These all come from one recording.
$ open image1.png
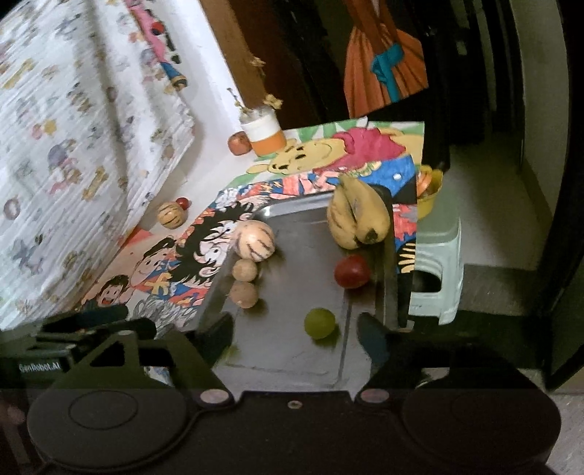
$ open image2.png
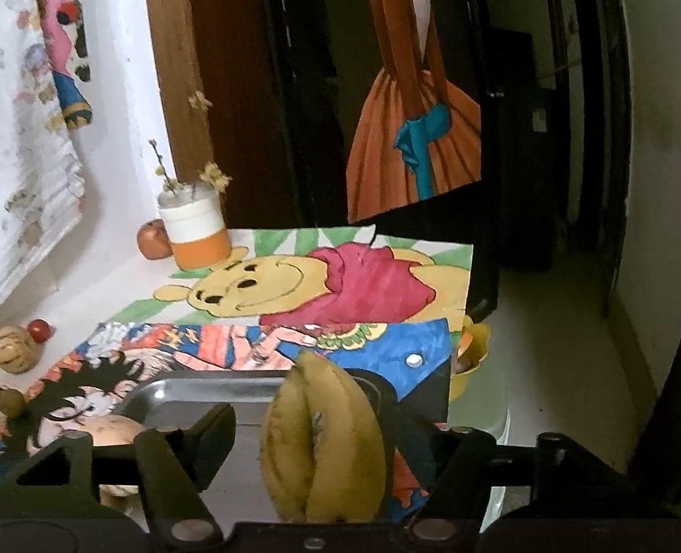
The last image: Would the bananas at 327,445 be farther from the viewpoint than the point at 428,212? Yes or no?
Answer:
No.
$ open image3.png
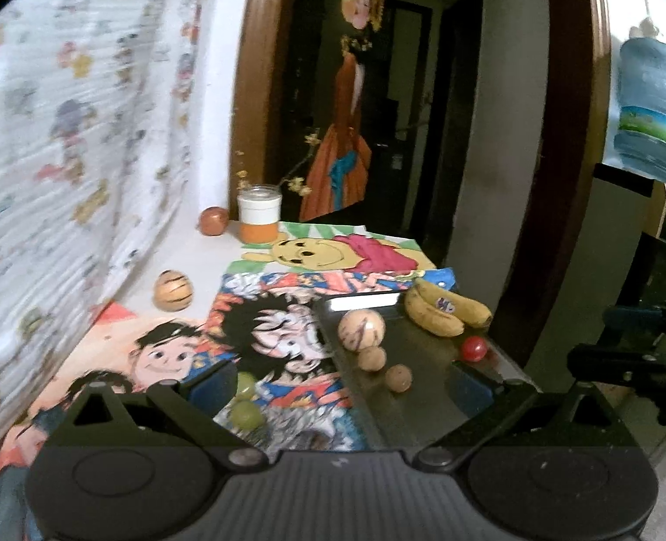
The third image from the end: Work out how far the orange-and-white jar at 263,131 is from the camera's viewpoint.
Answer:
Maybe 57 cm.
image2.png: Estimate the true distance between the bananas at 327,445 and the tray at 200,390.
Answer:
Just about 15 cm.
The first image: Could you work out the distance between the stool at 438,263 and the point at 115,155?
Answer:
They're about 82 cm apart.
